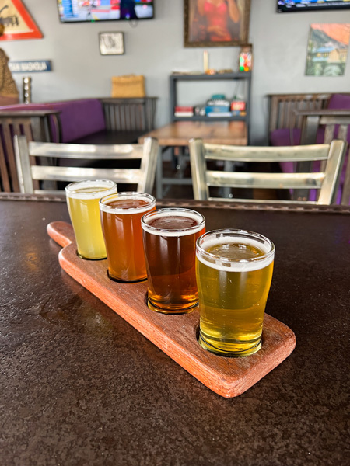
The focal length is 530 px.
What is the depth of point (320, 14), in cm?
327.1
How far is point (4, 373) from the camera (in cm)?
47.4
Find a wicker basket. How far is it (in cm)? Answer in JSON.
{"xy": [128, 86], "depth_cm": 372.2}
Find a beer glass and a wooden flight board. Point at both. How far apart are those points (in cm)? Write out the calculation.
Beer glass: at (233, 290), depth ≈ 45.4 cm
Wooden flight board: at (173, 326), depth ≈ 50.9 cm
Offset across the image ≈ 6.5 cm
Depth offset = 50.9 - 45.4 = 5.5 cm
Distance = √(offset across the image² + depth offset²) = √(6.5² + 5.5²) = 8.5 cm
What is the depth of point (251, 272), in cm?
44.9
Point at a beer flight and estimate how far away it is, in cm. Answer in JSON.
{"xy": [177, 262], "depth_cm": 51.1}
